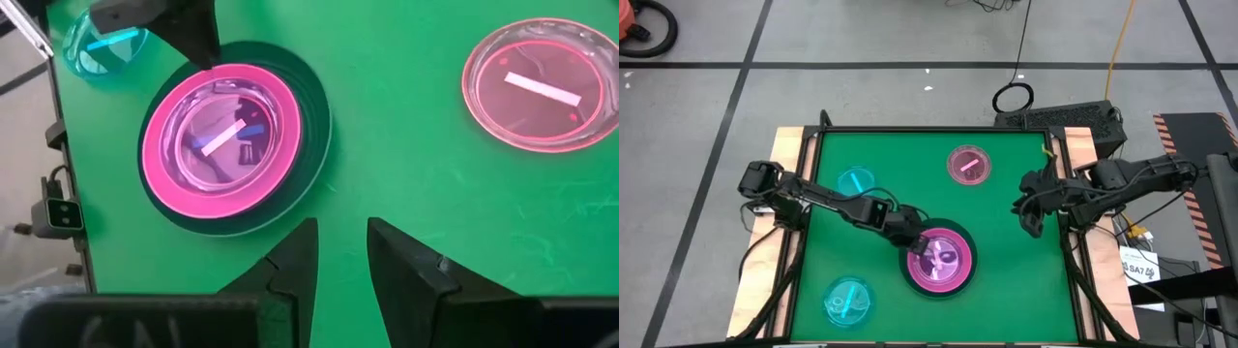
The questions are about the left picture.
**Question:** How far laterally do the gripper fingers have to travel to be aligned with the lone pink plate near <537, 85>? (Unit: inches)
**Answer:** right 9.1 in

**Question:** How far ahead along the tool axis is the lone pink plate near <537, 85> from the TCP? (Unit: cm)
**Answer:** 25.3 cm

